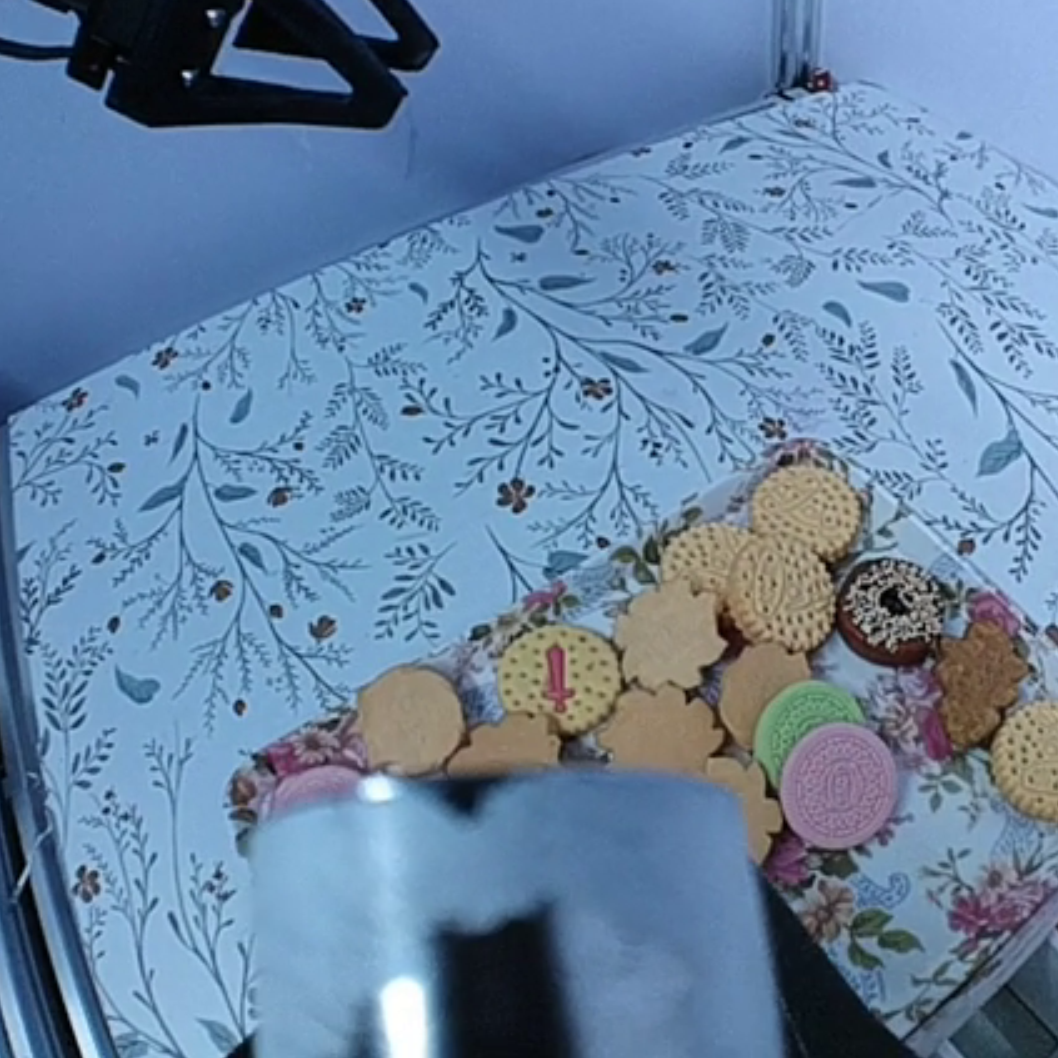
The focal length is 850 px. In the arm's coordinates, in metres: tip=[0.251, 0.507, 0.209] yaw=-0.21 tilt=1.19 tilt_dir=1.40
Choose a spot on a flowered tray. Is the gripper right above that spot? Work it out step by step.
Flowered tray: at (911, 911)
Spot straight below the gripper: (623, 1023)
Gap right in the image ~ 0.101 m
Gap up in the image ~ 0.027 m
Image right, in the arm's axes = (cos(yaw), sin(yaw)) = (cos(-0.21), sin(-0.21)) = (0.978, -0.208)
Image up, in the arm's axes = (-sin(yaw), cos(yaw)) = (0.208, 0.978)
Move = gap right * image right + gap up * image up = 0.101 * (0.978, -0.208) + 0.027 * (0.208, 0.978) = (0.104, 0.005) m
New position = tip + move = (0.251, 0.507) + (0.104, 0.005) = (0.355, 0.512) m
Distance to move = sqrt(0.104**2 + 0.005**2) = 0.104 m
Lined up (within 0.02 m)? 0.104 >= 0.02, so no
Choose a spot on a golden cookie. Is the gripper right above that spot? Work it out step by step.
Golden cookie: at (561, 669)
Spot straight below the gripper: (623, 1023)
Gap right in the image ~ -0.017 m
Gap up in the image ~ 0.131 m
Image right, in the arm's axes = (cos(yaw), sin(yaw)) = (cos(-0.21), sin(-0.21)) = (0.978, -0.208)
Image up, in the arm's axes = (-sin(yaw), cos(yaw)) = (0.208, 0.978)
Move = gap right * image right + gap up * image up = -0.017 * (0.978, -0.208) + 0.131 * (0.208, 0.978) = (0.011, 0.132) m
New position = tip + move = (0.251, 0.507) + (0.011, 0.132) = (0.262, 0.639) m
Distance to move = sqrt(0.011**2 + 0.132**2) = 0.132 m
Lined up (within 0.02 m)? 0.132 >= 0.02, so no
